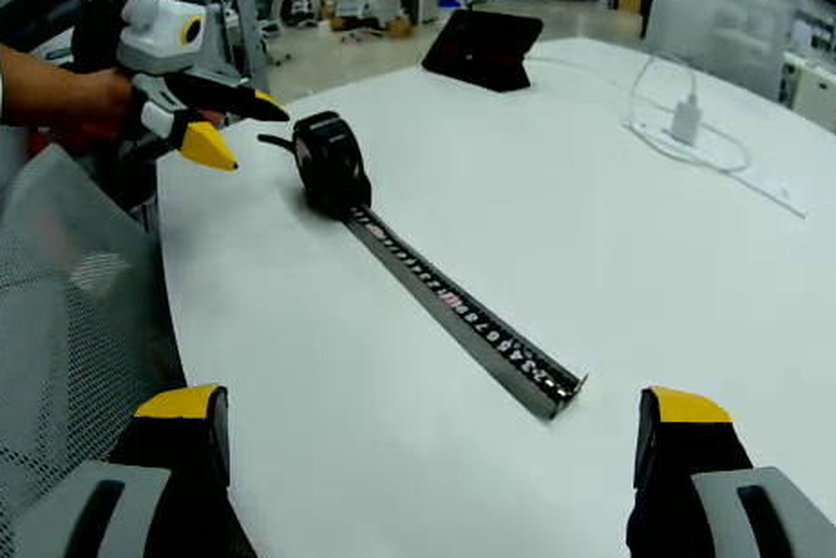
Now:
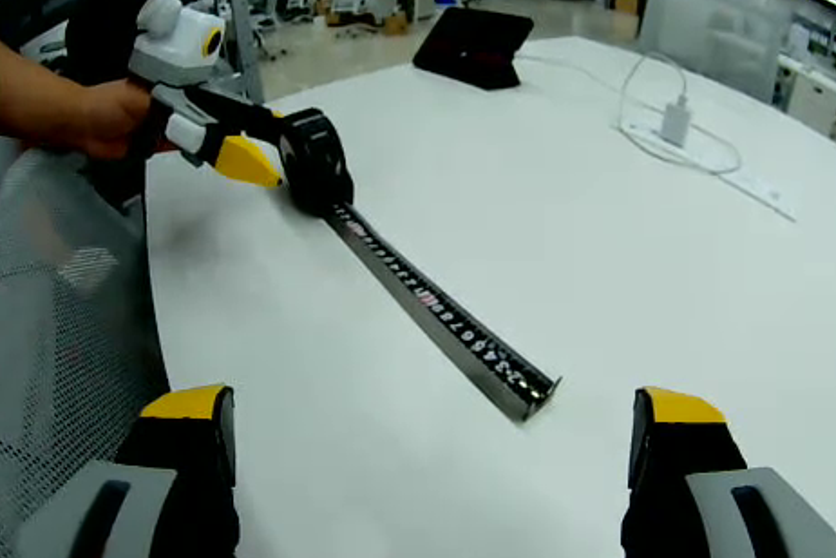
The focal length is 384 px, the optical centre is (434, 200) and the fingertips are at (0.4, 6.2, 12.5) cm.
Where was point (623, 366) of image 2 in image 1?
[646, 363]
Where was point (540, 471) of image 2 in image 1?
[559, 470]
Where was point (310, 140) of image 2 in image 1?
[328, 143]
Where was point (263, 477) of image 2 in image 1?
[269, 480]
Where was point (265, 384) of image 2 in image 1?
[278, 386]
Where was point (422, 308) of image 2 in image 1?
[446, 310]
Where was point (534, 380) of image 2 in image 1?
[561, 378]
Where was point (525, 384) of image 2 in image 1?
[552, 383]
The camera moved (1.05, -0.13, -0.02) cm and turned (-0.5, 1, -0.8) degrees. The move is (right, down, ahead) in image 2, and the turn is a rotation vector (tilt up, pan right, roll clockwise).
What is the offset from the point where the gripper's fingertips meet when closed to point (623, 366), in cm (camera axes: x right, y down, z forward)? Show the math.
Match in image 1: (646, 363)
Lens distortion: too large to triangulate
Depth ≈ 20.1 cm
Right of the camera ≈ 11.7 cm
Down from the camera ≈ 10.3 cm
From the fingertips = (right, down, depth) - fingertips = (11.7, 10.3, 20.1) - (0.4, 6.2, 12.5) = (11.3, 4.1, 7.6) cm
Between the fingers? no
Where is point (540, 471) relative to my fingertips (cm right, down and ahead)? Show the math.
Match in image 1: (559, 470)
Lens distortion: too large to triangulate
Depth ≈ 15.5 cm
Right of the camera ≈ 5.4 cm
Down from the camera ≈ 13.8 cm
From the fingertips = (right, down, depth) - fingertips = (5.4, 13.8, 15.5) - (0.4, 6.2, 12.5) = (5.0, 7.6, 3.0) cm
Between the fingers? no
